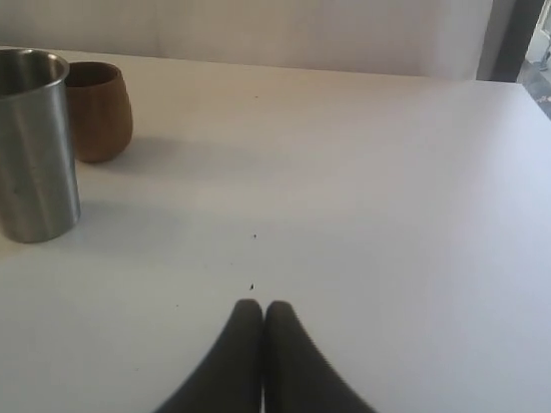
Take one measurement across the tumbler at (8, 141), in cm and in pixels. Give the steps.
Real size ≈ 13.4 cm
Endpoints: (1, 50), (16, 240)
Apparent size = √((16 − 1)² + (240 − 50)²) = 191 px
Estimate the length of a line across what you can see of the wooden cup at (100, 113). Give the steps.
Real size ≈ 9.2 cm
Endpoints: (95, 62), (105, 162)
Apparent size = √((105 − 95)² + (162 − 62)²) = 100 px
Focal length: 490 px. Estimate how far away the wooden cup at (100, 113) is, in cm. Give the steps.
Distance from the camera = focal length × real size ÷ apparent size = 490 × 9.2 ÷ 100 = 45.1 cm
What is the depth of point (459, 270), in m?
0.359
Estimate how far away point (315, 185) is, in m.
0.445
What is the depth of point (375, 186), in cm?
44.7
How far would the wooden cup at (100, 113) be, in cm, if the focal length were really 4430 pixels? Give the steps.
Distance from the camera = focal length × real size ÷ apparent size = 4430 × 9.2 ÷ 100 = 407.6 cm
